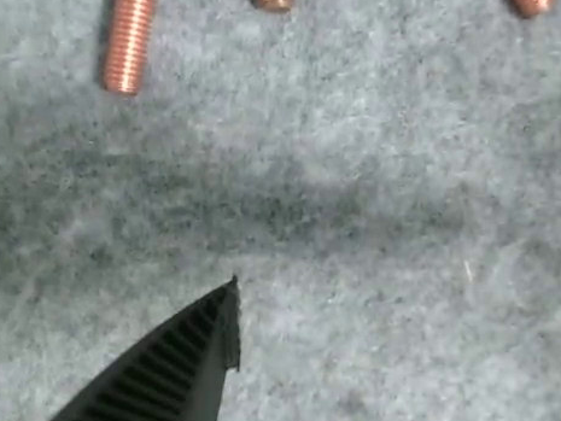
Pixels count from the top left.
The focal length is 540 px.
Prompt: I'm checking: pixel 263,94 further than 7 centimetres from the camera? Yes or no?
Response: yes

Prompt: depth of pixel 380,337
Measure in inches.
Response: roughly 5.8 inches

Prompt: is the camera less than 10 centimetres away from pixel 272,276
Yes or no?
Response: no

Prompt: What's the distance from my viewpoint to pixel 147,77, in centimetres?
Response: roughly 13.8 centimetres

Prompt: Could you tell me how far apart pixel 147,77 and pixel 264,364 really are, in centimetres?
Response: roughly 8.0 centimetres

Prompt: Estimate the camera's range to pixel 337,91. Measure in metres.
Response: roughly 0.143 metres

